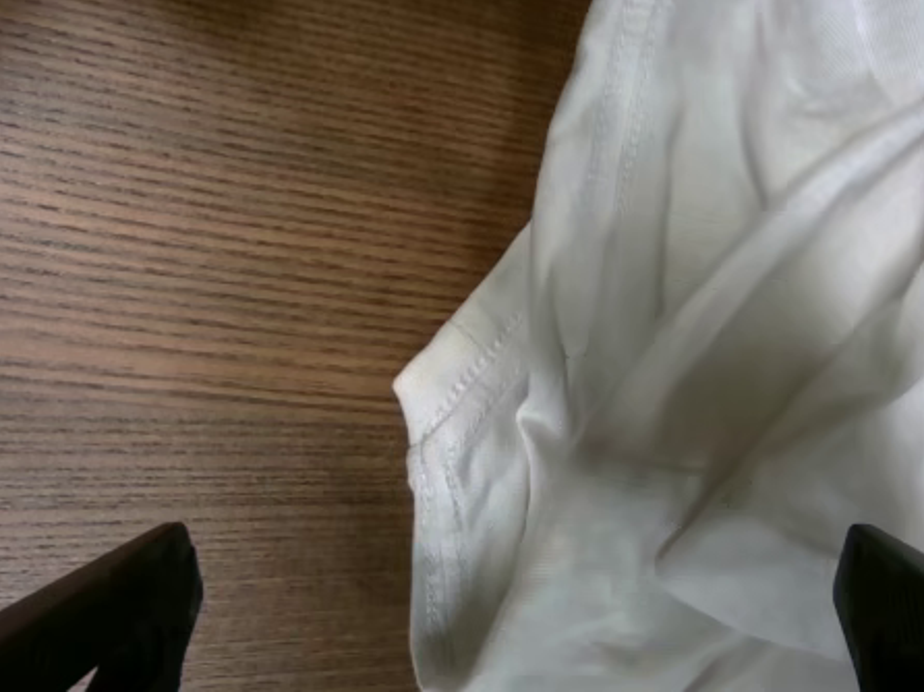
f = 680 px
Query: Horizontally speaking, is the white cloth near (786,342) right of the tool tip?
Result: Yes.
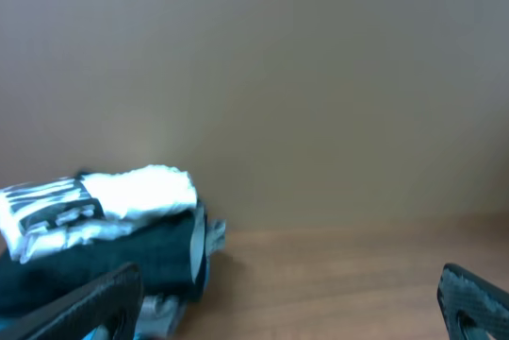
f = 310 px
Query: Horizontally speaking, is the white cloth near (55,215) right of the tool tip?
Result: No.
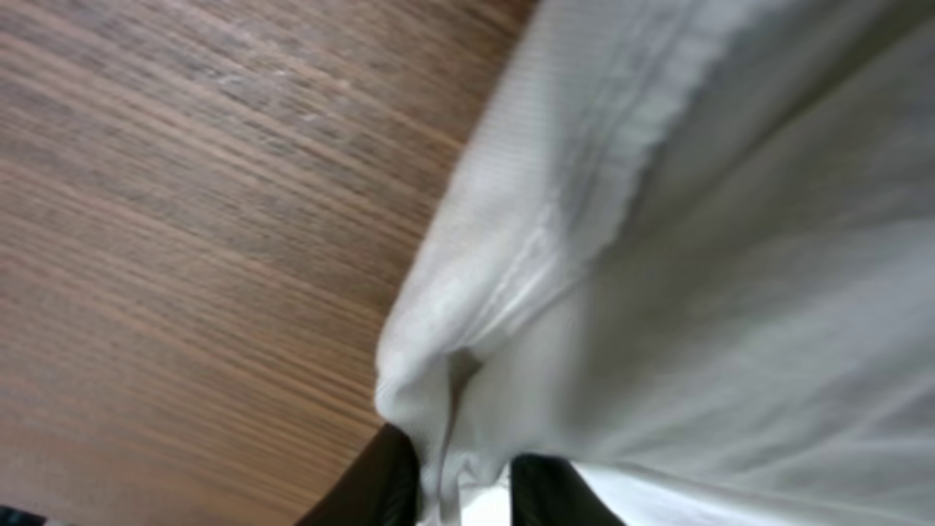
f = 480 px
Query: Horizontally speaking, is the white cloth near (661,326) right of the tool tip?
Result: Yes.
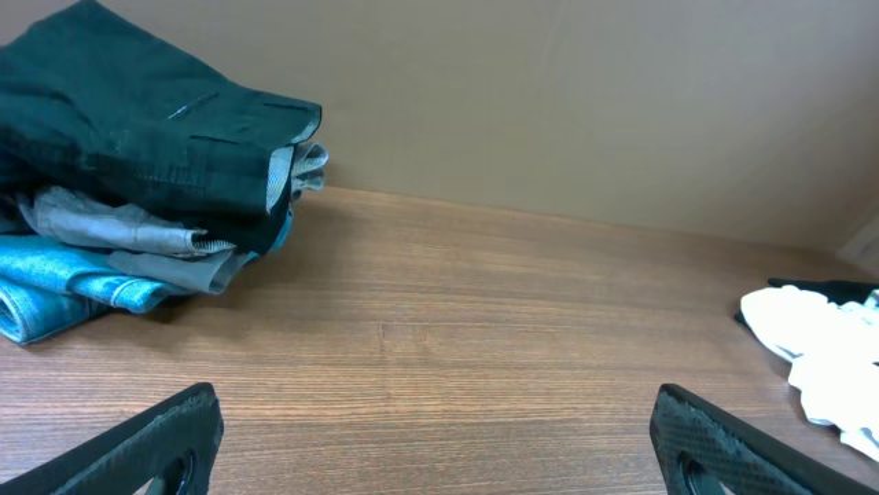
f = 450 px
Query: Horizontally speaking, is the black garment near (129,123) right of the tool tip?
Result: No.
